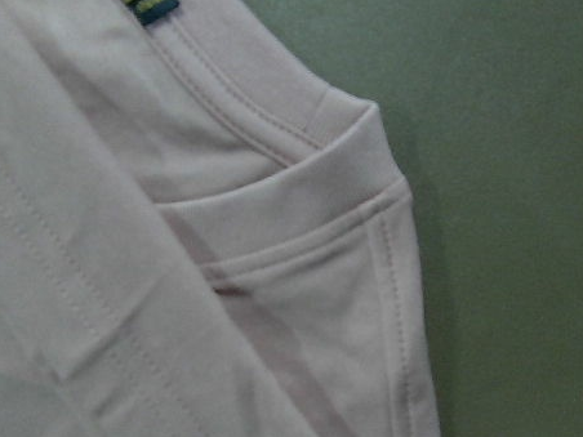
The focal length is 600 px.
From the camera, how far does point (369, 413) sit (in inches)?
5.74

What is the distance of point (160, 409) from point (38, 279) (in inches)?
1.76

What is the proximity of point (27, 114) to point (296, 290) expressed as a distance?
0.260ft

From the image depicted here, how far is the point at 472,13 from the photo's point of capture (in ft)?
0.49

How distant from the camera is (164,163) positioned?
153mm

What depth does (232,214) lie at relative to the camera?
151 mm

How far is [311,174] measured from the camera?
0.15m

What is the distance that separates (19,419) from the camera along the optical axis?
15.1cm

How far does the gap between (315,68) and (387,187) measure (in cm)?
3.5

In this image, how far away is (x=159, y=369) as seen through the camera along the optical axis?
14.9cm

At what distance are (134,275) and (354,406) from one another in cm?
6.4

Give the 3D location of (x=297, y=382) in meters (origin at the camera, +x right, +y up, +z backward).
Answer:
(0.001, -0.041, -0.148)

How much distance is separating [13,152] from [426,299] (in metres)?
0.11

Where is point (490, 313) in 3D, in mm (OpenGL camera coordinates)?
(50, -24, -146)

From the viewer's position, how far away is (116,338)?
0.15 metres

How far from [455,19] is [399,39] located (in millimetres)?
15

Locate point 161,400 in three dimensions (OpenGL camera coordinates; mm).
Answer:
(-32, -45, -149)

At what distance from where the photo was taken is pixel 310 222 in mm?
149
